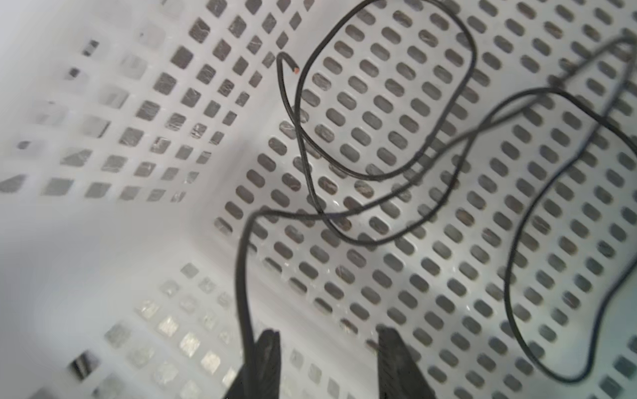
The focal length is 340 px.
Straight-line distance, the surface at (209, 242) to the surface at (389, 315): 10 cm.
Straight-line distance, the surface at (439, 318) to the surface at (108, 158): 16 cm.
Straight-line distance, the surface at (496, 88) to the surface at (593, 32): 5 cm.
